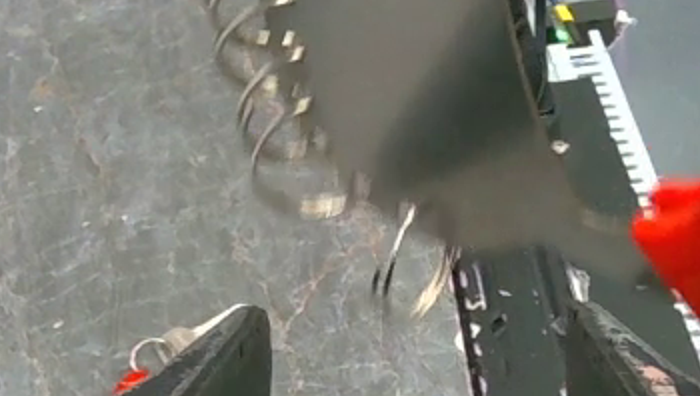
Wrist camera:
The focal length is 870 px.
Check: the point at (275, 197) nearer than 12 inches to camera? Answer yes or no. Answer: No
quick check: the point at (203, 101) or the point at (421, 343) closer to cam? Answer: The point at (421, 343) is the nearer one.
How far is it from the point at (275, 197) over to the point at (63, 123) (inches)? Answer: My estimate is 7.2 inches.
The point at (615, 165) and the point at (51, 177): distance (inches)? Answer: It's about 14.2 inches.
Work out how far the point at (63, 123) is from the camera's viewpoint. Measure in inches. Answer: The depth is 24.2 inches.
